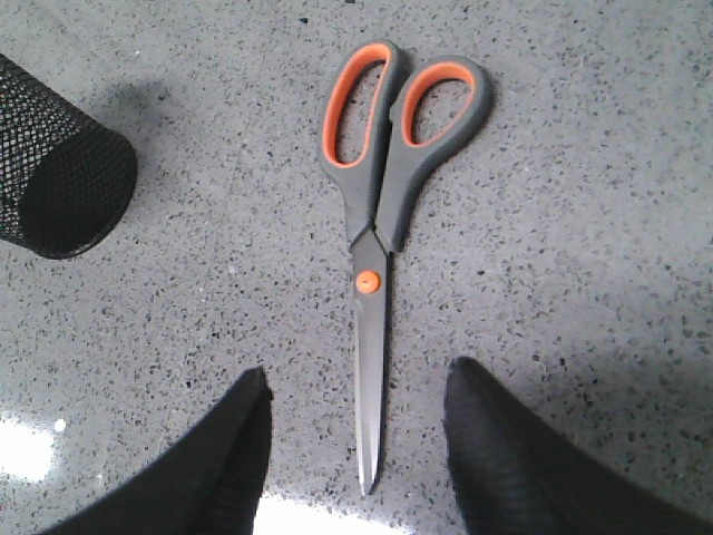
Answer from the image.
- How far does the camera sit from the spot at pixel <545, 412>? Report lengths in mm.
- approximately 196 mm
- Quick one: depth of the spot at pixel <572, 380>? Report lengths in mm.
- approximately 196 mm
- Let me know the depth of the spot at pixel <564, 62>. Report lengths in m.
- approximately 0.241 m
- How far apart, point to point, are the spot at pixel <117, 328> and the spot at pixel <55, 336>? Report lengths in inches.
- approximately 1.6 in
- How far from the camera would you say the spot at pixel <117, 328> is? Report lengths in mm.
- approximately 276 mm
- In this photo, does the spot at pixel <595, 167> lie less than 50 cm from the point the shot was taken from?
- yes
